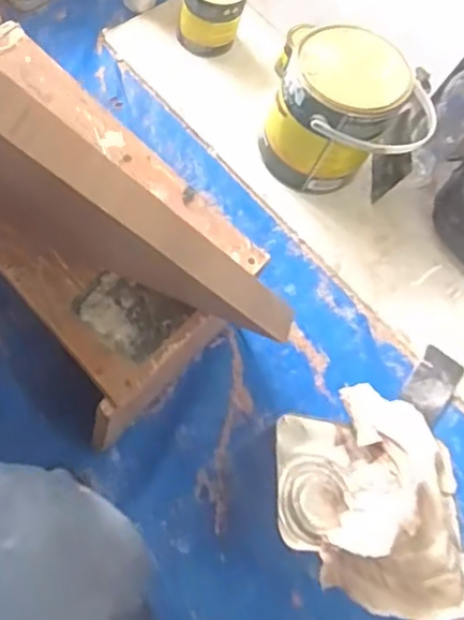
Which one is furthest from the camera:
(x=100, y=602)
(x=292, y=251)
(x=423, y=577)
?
(x=292, y=251)

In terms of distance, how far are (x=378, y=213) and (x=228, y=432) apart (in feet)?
1.319

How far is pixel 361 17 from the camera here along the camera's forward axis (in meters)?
0.975

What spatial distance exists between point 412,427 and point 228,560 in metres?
0.294

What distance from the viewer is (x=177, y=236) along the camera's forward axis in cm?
52.2

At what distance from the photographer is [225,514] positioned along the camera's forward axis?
831mm

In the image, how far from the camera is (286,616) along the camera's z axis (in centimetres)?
81.9

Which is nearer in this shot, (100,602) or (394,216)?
(100,602)

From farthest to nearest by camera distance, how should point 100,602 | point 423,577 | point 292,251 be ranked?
point 292,251 > point 423,577 > point 100,602

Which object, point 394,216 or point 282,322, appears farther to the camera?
point 394,216

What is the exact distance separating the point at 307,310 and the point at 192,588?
365 millimetres

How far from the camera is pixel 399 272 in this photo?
0.986 meters

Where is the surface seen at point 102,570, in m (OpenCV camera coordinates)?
(-0.062, 0.112, 0.316)

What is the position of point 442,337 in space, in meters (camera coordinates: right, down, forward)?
(0.273, 0.020, 0.955)

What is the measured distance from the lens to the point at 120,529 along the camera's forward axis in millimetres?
357

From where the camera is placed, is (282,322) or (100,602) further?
(282,322)

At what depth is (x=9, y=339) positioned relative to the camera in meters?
0.820

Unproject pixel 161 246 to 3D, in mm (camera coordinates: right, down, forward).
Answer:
(-57, -53, 501)

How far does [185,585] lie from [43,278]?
0.379 meters

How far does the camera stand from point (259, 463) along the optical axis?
86.2 centimetres

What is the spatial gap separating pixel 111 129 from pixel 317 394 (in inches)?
17.17

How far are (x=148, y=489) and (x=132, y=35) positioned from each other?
28.24 inches

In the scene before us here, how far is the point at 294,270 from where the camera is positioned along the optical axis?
948 millimetres
